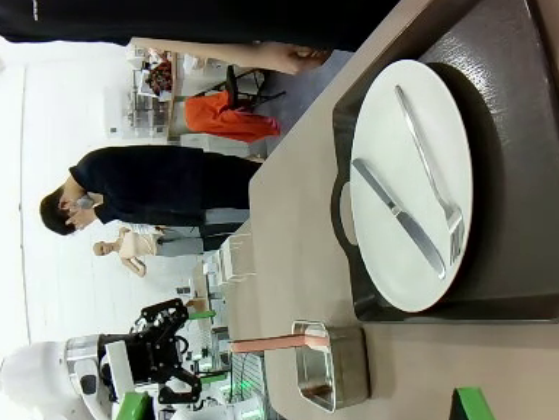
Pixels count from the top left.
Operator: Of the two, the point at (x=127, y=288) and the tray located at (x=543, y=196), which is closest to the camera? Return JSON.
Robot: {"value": "tray located at (x=543, y=196)"}
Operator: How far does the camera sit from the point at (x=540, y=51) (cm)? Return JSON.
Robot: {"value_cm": 33}
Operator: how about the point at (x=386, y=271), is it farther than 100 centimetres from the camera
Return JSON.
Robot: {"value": false}
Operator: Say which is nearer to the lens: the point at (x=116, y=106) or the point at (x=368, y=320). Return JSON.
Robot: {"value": "point at (x=368, y=320)"}
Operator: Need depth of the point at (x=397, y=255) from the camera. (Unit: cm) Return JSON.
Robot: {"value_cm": 56}
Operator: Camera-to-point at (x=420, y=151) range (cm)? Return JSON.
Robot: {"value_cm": 51}
